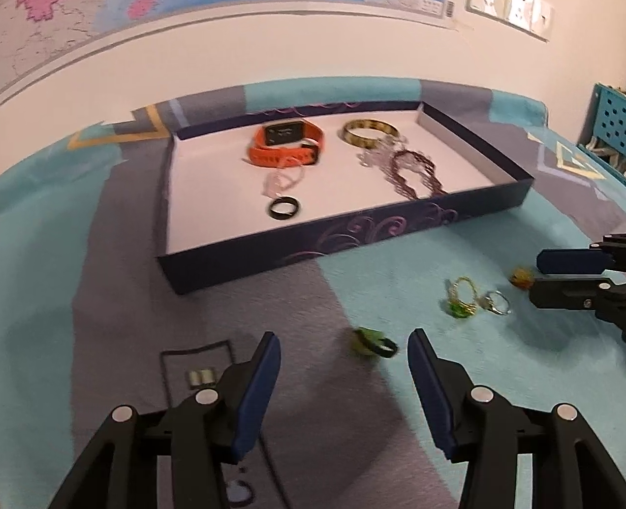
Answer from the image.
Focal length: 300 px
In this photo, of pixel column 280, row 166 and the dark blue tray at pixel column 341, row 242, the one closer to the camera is the dark blue tray at pixel column 341, row 242.
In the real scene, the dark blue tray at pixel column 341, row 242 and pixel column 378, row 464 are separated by 4.9 in, point to point.
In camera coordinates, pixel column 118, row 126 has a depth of 11.3 in.
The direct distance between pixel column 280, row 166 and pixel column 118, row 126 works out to 8.9 in.
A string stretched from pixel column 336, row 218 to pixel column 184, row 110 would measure 10.5 in.
